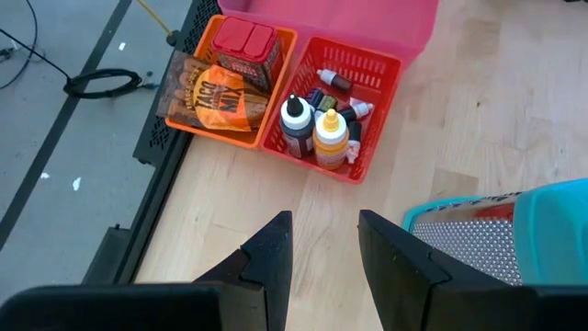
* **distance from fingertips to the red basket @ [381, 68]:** 279 mm.
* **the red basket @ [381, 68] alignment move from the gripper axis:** 86 mm right; 47 mm up.
